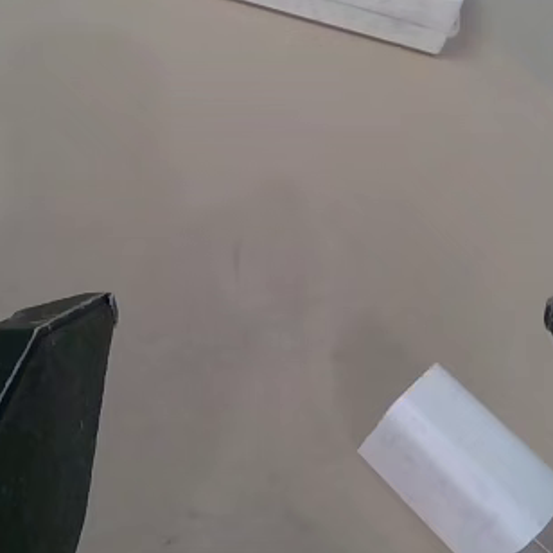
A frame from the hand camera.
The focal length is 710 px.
| the white charger at pixel 465,469 physical width (cm) | 5.0 |
| camera-to-white charger at pixel 465,469 distance (cm) | 18.8 |
